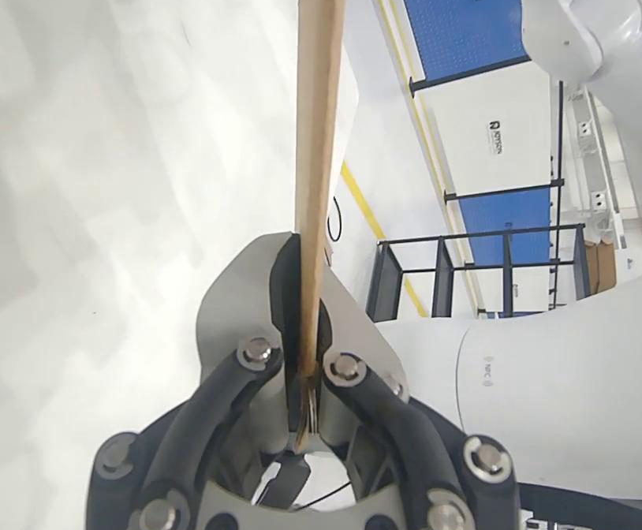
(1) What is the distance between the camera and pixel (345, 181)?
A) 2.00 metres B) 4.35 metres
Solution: A
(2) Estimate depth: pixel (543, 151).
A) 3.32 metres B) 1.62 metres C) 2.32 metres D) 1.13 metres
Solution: A
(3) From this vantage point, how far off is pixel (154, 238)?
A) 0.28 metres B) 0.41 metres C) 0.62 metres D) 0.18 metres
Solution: A
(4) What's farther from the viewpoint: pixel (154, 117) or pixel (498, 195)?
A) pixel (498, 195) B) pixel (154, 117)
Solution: A
